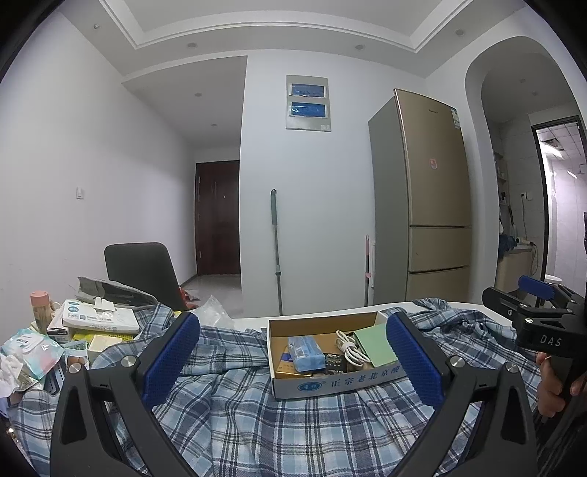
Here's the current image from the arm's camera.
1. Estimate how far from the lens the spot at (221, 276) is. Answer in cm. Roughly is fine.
401 cm
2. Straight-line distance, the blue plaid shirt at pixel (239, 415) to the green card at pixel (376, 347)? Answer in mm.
228 mm
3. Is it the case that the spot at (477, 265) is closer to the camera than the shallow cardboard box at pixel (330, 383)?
No
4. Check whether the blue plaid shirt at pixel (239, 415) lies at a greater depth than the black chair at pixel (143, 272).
No
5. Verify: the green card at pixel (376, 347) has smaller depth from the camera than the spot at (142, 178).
Yes
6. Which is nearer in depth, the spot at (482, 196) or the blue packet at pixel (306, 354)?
The blue packet at pixel (306, 354)
